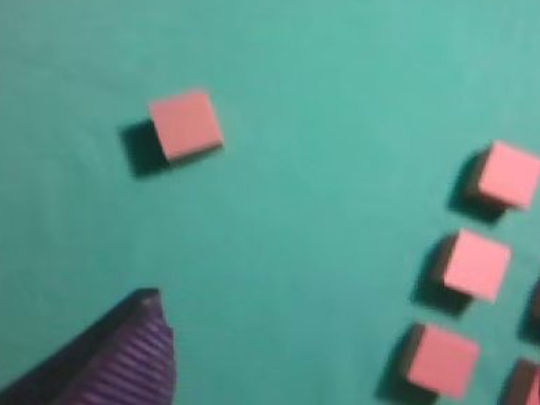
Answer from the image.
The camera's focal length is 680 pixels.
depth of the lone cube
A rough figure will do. 35 cm
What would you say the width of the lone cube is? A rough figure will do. 3 cm
